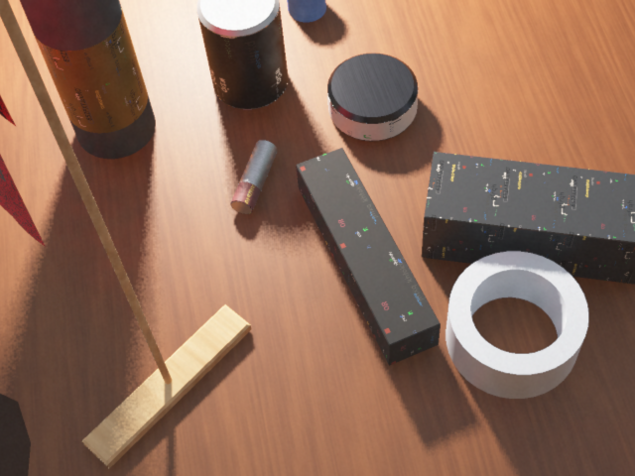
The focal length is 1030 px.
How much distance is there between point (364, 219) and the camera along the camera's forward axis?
2.866 ft

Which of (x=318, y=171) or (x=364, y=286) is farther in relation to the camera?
(x=318, y=171)

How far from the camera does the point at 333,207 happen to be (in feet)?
2.892

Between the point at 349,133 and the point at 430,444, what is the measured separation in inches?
12.14

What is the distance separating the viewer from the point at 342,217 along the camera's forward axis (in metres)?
0.876

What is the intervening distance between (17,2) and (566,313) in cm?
65.6

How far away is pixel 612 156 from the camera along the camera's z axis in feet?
3.090

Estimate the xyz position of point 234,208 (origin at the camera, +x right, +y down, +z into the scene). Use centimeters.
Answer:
(-7.4, -2.6, 92.7)

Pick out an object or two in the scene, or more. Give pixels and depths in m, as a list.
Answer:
- box [368,257]: 0.854 m
- can [372,96]: 0.949 m

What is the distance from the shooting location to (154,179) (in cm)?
95.6

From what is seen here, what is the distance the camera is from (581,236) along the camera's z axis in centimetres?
82.3

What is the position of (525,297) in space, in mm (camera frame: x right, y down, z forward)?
(176, 50, 865)

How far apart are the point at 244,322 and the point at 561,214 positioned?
27.6 centimetres

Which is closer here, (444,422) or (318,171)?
(444,422)

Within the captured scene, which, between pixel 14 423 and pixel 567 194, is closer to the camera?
pixel 14 423

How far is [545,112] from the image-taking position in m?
0.972

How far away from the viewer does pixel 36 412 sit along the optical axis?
2.758 ft

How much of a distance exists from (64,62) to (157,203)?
155 millimetres
